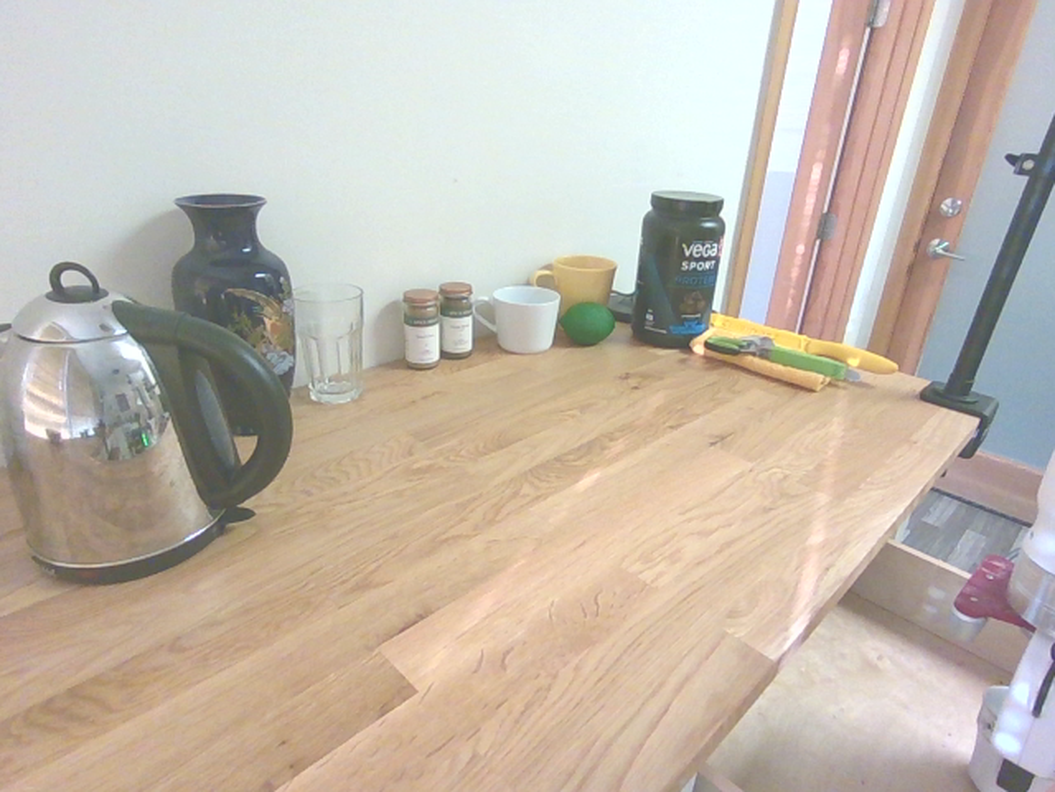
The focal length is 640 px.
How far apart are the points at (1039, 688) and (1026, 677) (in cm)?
0.9
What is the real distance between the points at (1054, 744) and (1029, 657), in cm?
5.4
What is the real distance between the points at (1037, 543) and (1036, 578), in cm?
2.5
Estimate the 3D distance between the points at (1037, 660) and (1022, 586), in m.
0.06
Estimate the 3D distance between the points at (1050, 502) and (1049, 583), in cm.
5.8
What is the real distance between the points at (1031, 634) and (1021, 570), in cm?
5.1
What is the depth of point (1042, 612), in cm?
45.9
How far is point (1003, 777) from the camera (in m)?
0.53
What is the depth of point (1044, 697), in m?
0.41
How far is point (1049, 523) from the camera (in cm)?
45.3
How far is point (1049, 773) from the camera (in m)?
0.42
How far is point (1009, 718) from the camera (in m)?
0.44
